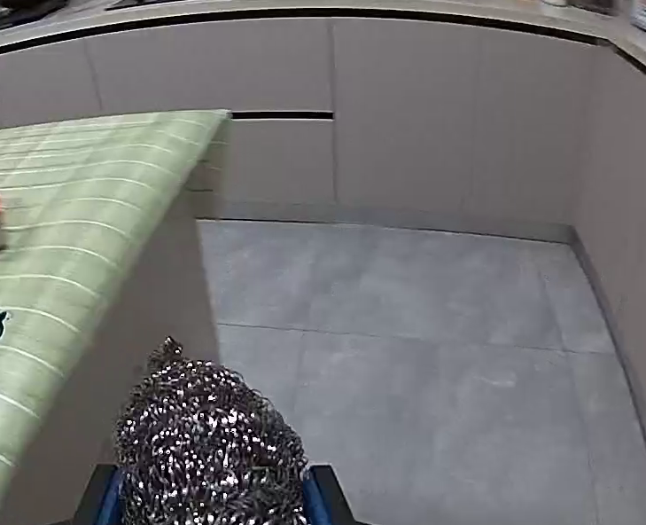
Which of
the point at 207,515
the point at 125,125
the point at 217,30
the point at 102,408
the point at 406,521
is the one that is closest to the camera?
the point at 207,515

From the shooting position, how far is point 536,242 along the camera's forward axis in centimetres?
187.8

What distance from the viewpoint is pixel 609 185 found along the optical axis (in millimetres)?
1498

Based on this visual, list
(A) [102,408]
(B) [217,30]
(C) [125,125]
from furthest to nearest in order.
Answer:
1. (B) [217,30]
2. (C) [125,125]
3. (A) [102,408]

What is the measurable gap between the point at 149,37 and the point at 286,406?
3.804 ft

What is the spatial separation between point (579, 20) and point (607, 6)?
333 millimetres

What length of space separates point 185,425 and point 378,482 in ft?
3.73

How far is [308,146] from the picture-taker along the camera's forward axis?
175.0 cm

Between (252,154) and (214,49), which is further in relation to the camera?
(252,154)

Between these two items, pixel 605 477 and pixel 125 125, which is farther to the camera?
pixel 605 477

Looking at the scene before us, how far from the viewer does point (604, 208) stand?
1.54m

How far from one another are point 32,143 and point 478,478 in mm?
1106

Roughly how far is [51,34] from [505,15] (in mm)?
1403

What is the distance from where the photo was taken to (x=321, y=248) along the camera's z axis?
1.83 metres

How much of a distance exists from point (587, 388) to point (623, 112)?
0.77m

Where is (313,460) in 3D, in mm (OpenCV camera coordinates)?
(-13, 446, 1181)

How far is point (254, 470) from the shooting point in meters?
0.09

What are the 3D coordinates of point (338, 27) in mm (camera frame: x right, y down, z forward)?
(72, -682, 1491)

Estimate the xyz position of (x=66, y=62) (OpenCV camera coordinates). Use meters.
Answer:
(-0.799, -0.688, 1.569)

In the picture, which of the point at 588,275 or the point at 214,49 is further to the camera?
the point at 588,275

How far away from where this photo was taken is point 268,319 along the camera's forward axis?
5.092 feet

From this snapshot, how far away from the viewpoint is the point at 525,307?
5.273 feet

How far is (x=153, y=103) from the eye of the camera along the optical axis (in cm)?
166.7
